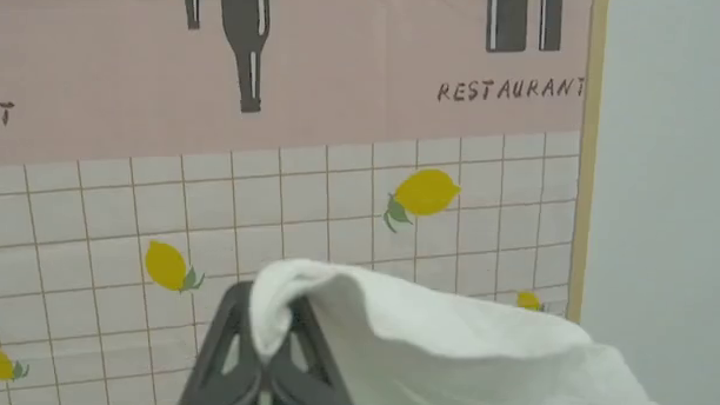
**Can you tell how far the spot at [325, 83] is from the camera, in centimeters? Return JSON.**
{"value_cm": 54.7}

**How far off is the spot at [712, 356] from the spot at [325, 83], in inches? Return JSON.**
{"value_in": 32.6}

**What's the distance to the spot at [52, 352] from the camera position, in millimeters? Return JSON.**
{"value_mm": 490}

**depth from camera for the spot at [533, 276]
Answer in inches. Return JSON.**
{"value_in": 25.8}

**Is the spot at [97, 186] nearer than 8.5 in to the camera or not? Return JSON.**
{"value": false}

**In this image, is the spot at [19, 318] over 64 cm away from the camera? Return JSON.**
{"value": false}

